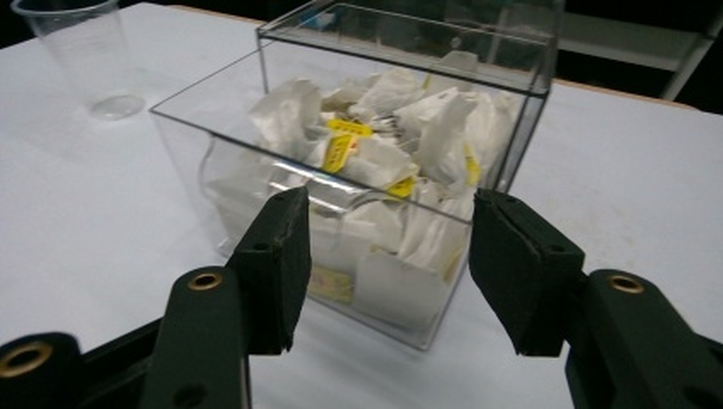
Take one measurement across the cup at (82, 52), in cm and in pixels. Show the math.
True size ≈ 5.7 cm
Endpoints: (61, 67), (120, 26)
Size in the image = √((120 − 61)² + (67 − 26)²) = 72 px
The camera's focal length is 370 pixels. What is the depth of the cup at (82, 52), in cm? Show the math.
Depth = focal length × true size ÷ size in the image = 370 × 5.7 ÷ 72 = 29.3 cm
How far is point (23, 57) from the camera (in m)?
0.429
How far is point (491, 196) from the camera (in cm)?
9.6
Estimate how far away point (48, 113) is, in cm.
34.4
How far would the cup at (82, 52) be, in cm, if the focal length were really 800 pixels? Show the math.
Depth = focal length × true size ÷ size in the image = 800 × 5.7 ÷ 72 = 63.3 cm
